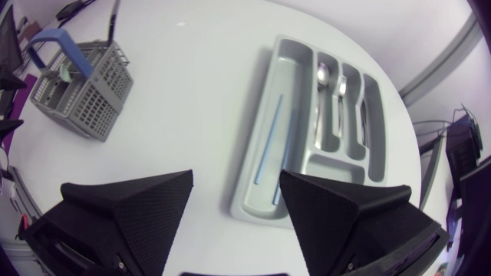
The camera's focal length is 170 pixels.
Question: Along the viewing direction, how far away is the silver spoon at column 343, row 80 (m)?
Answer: About 0.347 meters

